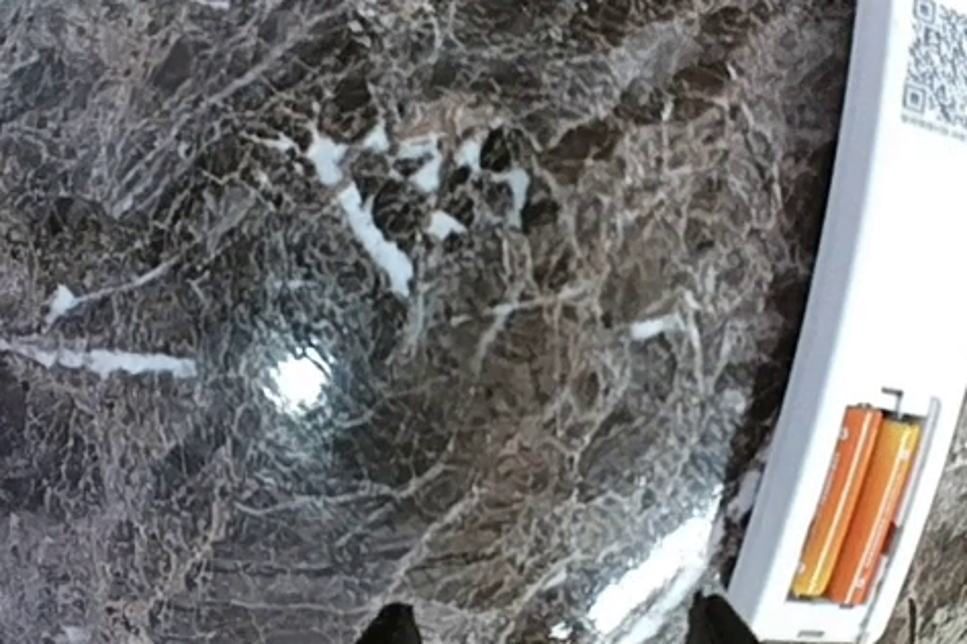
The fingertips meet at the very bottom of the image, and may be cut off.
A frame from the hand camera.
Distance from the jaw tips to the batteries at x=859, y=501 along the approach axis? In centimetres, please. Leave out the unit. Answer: 3.8
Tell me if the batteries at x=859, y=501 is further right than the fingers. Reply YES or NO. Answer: YES
